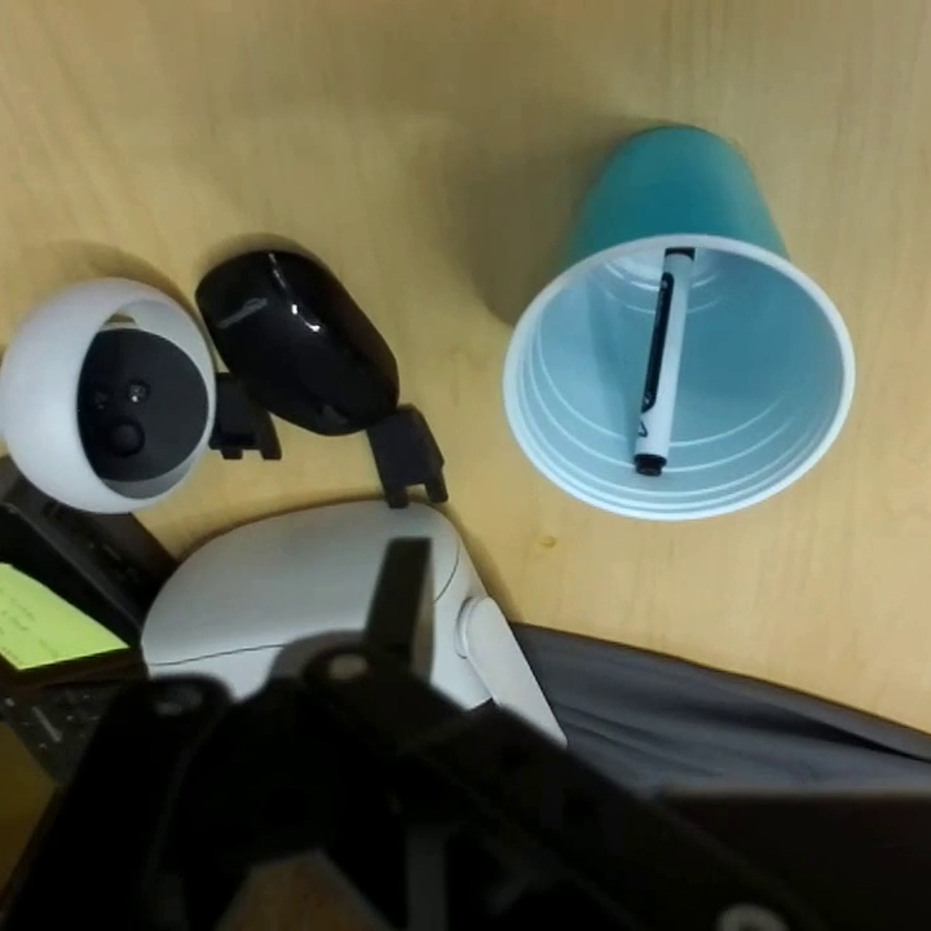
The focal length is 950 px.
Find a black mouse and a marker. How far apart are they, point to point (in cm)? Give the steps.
Black mouse: at (308, 357), depth ≈ 37.6 cm
Marker: at (658, 405), depth ≈ 30.7 cm
Offset in the image plane ≈ 13.0 cm
Depth offset = 37.6 - 30.7 = 6.9 cm
Distance = √(offset in the image plane² + depth offset²) = √(13.0² + 6.9²) = 14.7 cm
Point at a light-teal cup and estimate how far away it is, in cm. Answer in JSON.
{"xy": [767, 370], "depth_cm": 30.2}
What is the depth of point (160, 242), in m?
0.385
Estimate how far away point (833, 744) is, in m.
0.514
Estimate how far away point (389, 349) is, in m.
0.404
